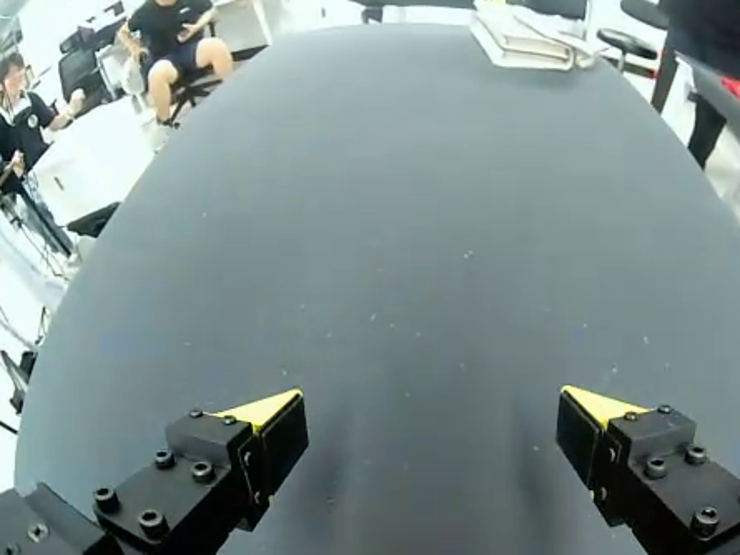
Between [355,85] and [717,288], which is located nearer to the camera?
[717,288]

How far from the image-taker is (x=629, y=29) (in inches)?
66.59

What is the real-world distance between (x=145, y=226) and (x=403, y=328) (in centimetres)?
26.5

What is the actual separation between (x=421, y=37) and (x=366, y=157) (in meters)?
0.42

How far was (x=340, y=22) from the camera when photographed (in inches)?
74.09

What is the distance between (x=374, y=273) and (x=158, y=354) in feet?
0.53

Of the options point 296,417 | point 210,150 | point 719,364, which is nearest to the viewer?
point 296,417

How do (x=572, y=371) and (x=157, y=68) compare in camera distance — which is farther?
(x=157, y=68)

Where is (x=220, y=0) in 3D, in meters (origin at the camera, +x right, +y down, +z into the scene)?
(-1.361, -2.202, 2.037)

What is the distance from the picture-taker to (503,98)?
36.4 cm

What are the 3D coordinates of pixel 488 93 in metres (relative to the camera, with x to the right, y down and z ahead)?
(0.138, -0.228, 0.374)

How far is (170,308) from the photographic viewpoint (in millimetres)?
229

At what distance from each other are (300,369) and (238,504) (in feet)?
0.41

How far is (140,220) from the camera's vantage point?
11.71 inches

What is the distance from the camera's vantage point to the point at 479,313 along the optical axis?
7.97 inches

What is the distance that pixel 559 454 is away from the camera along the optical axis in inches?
5.75

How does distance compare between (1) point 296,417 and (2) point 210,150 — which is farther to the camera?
(2) point 210,150

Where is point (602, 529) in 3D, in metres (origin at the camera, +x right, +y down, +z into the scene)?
(0.110, 0.133, 0.116)

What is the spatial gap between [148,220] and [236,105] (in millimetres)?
219

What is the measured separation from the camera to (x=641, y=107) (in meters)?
0.36

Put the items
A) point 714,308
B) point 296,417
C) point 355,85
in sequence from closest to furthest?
point 296,417
point 714,308
point 355,85

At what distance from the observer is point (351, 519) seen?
0.14 m

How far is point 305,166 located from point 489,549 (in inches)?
12.39
